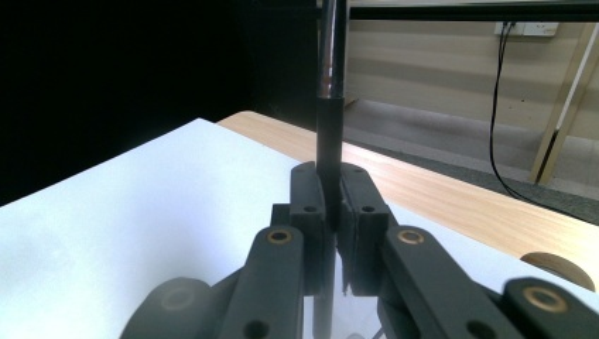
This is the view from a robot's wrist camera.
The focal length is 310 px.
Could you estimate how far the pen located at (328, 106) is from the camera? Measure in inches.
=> The pen located at (328, 106) sits about 3.5 inches away.
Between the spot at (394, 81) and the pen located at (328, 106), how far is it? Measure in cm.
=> I get 143.6 centimetres.
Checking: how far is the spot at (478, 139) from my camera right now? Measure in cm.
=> Estimated at 153.0 centimetres.
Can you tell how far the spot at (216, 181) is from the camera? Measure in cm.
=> Around 39.4 centimetres.
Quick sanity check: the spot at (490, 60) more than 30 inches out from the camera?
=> Yes
